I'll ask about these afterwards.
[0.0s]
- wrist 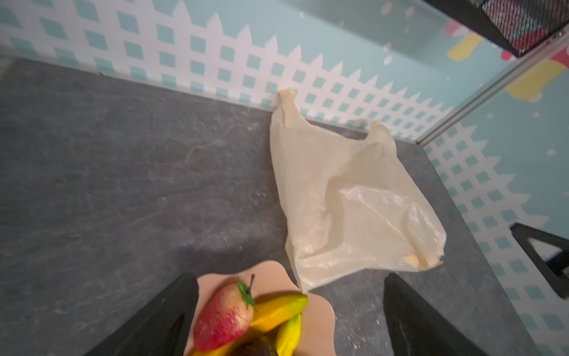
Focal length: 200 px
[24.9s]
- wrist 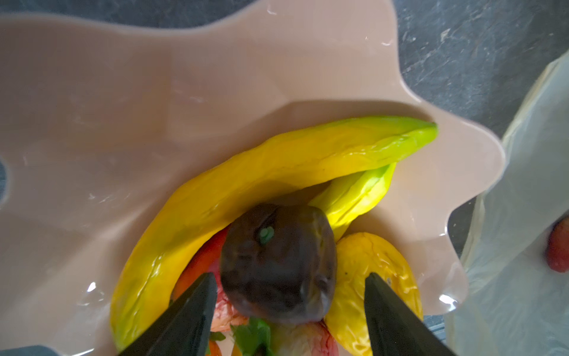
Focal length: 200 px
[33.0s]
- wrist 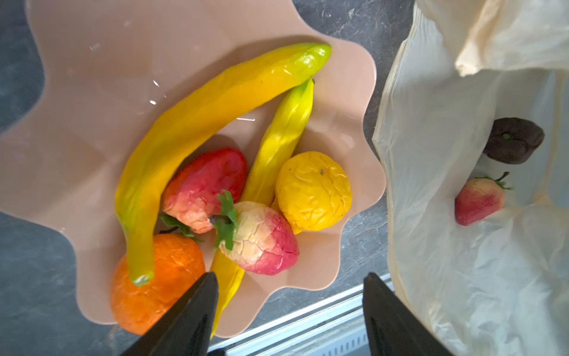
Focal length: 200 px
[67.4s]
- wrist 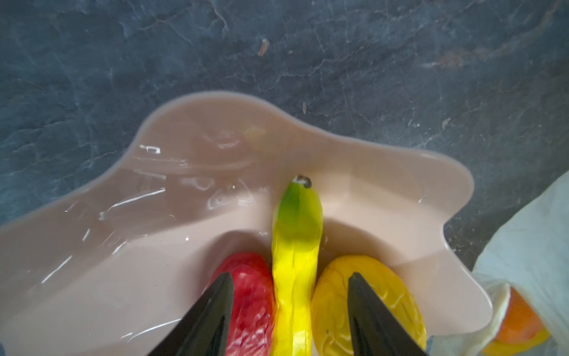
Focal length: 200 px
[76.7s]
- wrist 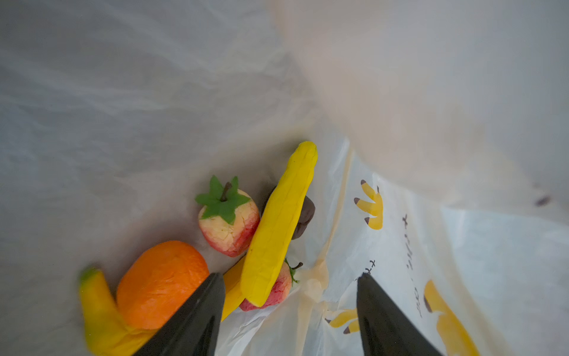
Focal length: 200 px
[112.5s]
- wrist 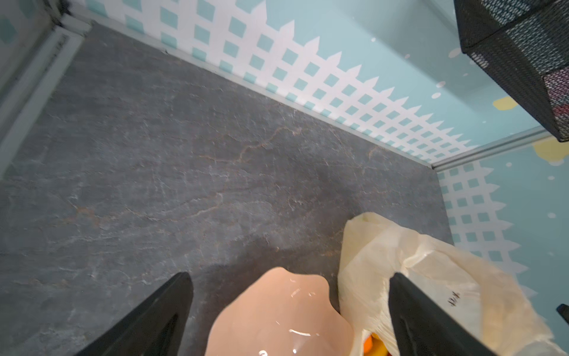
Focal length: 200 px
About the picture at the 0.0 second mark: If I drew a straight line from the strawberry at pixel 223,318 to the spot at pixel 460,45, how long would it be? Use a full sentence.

Measured point to point, the strawberry at pixel 223,318 and the spot at pixel 460,45 are 75.0 cm apart.

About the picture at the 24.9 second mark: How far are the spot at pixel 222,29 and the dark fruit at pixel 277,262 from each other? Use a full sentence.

The distance separating the spot at pixel 222,29 and the dark fruit at pixel 277,262 is roughly 8.3 cm.

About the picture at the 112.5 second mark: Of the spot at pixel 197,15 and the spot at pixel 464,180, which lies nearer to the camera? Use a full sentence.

Looking at the spot at pixel 197,15 and the spot at pixel 464,180, what sits nearer the lens is the spot at pixel 197,15.

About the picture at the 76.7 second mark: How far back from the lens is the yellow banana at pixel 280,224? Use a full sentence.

The z-distance from the camera to the yellow banana at pixel 280,224 is 17.7 cm.

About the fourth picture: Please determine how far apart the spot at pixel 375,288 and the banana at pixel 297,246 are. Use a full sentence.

Taking depth into account, the spot at pixel 375,288 and the banana at pixel 297,246 are 5.1 cm apart.

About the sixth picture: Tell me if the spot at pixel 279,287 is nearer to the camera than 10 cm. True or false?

false

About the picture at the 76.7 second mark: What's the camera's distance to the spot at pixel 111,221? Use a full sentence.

Seen from the camera, the spot at pixel 111,221 lies at a depth of 13.8 cm.

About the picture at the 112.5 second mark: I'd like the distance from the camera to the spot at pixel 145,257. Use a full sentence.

Relative to the camera, the spot at pixel 145,257 sits at a depth of 29.0 cm.

